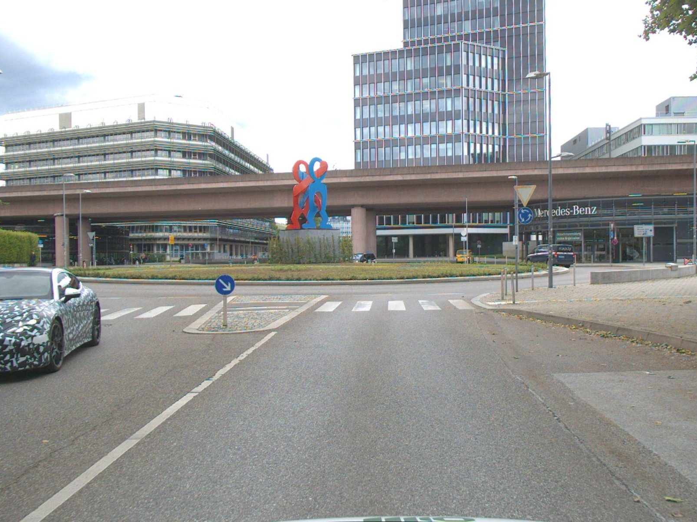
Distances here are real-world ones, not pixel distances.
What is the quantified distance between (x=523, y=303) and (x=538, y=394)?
12847 mm

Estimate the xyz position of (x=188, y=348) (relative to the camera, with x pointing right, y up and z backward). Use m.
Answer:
(-2.62, -1.37, -11.70)

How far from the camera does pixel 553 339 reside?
12.3 metres

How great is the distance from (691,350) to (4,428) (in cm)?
911

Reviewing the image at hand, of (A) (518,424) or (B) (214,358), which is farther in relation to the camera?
(B) (214,358)

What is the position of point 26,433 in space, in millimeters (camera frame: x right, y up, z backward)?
(-2794, -1433, -6269)

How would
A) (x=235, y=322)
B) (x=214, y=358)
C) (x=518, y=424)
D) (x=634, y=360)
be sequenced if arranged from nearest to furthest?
(x=518, y=424) → (x=634, y=360) → (x=214, y=358) → (x=235, y=322)

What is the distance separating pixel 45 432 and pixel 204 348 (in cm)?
540

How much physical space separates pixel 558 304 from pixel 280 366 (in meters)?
11.6

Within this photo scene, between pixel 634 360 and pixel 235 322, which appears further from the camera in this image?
pixel 235 322

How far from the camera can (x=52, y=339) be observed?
32.2 ft

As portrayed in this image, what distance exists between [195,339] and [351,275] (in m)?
24.3

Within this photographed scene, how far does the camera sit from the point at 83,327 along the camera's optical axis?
11.6 m

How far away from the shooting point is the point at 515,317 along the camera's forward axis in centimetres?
1663

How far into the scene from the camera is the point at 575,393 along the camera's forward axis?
7787 millimetres

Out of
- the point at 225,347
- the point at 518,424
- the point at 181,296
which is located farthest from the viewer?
the point at 181,296

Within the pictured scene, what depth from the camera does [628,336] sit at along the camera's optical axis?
12.3 metres

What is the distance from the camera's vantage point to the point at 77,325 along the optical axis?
11158 millimetres

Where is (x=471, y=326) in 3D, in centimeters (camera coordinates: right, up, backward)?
(265, -134, -1501)

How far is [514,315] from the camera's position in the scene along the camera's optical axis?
17214 millimetres

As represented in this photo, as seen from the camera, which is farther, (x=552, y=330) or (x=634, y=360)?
(x=552, y=330)

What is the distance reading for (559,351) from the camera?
10.9 metres

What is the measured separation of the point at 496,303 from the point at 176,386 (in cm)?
1427
